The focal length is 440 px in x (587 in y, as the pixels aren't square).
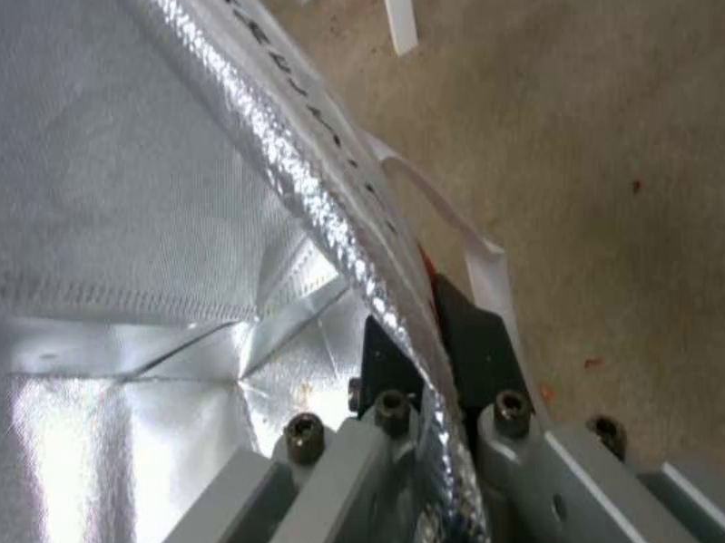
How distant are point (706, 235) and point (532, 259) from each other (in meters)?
0.24

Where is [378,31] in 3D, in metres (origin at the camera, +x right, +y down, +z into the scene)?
(0.039, -0.421, 1.033)

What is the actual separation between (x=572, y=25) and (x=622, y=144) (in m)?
0.24

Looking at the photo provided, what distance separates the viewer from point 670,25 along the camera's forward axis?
746 millimetres

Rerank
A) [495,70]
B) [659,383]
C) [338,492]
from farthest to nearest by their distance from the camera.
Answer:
[495,70]
[659,383]
[338,492]

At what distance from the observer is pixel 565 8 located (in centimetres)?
84.7

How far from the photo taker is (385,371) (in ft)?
0.35

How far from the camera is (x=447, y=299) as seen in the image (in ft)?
0.40

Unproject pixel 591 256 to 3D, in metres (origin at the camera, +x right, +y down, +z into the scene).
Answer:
(0.340, -0.016, 0.633)

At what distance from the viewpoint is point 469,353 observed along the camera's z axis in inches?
4.20

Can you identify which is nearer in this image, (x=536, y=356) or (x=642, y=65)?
(x=536, y=356)

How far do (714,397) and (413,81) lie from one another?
2.213ft

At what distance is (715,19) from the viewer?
718mm

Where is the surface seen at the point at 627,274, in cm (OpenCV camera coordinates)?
(37.8, 0.3, 60.4)

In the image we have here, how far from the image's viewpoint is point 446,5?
97.5cm

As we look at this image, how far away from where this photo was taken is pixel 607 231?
64.1cm

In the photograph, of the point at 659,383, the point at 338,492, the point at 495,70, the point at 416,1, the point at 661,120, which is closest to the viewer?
the point at 338,492

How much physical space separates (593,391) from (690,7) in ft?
1.90

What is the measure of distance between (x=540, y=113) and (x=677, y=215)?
261 millimetres

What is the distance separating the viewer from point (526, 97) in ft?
2.62

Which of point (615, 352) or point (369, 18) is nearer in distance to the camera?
point (615, 352)

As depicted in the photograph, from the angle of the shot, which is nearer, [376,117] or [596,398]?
[596,398]

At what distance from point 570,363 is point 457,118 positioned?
42.3 centimetres
